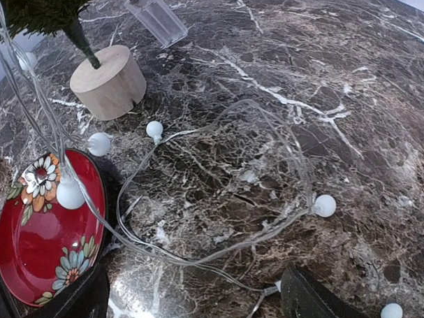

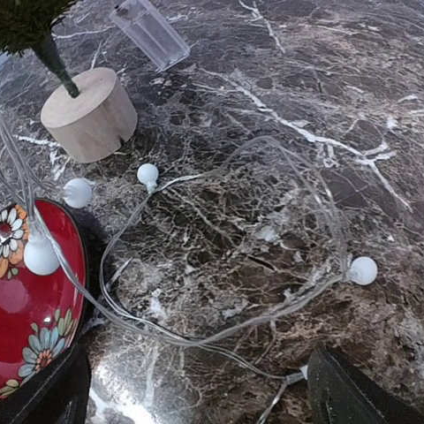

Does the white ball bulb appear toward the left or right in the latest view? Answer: right
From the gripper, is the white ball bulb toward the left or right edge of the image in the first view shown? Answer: right
